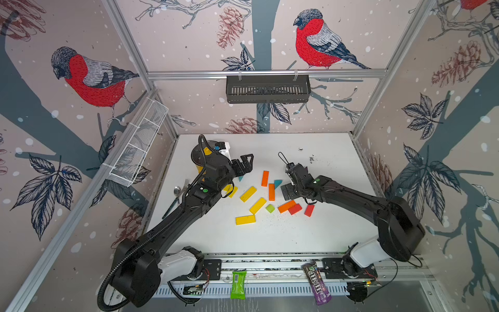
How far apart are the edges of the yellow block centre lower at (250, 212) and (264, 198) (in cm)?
9.6
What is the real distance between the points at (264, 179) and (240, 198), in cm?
16.4
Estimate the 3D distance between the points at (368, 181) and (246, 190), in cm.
65.3
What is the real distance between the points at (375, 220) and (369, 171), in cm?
75.9
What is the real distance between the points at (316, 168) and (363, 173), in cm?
25.9
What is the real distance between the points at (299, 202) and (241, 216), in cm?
29.2
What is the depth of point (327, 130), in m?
1.266
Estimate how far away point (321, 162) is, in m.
1.087
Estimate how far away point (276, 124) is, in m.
1.225
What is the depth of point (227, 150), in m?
0.705
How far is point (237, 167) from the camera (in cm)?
69.2
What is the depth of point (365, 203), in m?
0.497
